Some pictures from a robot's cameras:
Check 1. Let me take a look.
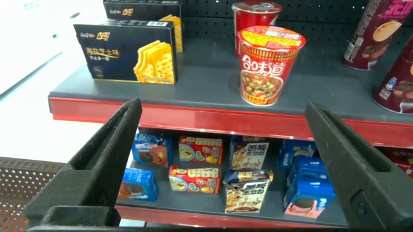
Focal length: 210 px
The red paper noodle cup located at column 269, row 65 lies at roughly 0.285 m from the camera.
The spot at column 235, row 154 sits 0.617 m from the camera.
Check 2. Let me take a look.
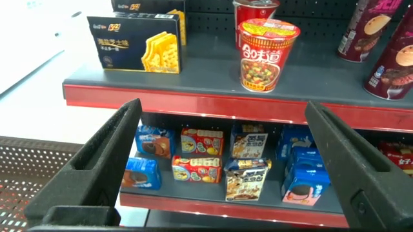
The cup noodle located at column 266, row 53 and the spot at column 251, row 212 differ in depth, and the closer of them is the cup noodle located at column 266, row 53.
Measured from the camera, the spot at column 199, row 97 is 0.366 m away.
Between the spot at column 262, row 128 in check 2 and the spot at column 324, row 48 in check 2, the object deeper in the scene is the spot at column 262, row 128 in check 2.
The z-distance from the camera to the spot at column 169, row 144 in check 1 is 0.672 m.
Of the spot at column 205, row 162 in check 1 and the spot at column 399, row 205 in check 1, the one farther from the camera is the spot at column 205, row 162 in check 1.
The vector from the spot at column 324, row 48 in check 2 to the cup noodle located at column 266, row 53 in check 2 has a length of 0.299 m.
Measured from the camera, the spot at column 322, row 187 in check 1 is 0.529 m away.
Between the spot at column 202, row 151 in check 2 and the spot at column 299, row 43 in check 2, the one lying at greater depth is the spot at column 202, row 151 in check 2.
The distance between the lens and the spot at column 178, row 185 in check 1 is 0.617 m.
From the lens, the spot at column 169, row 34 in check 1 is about 0.332 m away.
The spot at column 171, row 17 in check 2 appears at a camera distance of 0.363 m.
